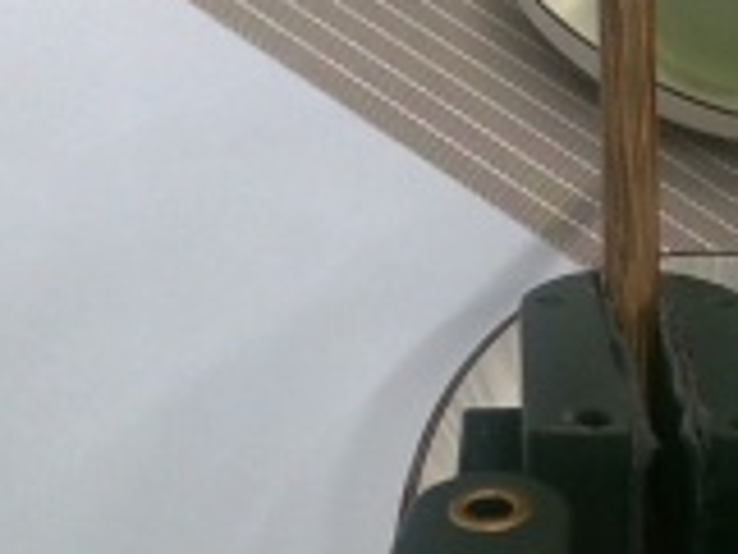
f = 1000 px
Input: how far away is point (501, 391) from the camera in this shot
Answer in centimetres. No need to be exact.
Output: It's roughly 23 cm from the lens.
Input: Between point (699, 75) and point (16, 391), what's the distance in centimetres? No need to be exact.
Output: Around 23 cm.
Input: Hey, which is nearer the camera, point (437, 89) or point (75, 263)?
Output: Point (75, 263) is nearer.
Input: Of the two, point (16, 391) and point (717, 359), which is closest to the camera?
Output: That would be point (717, 359).
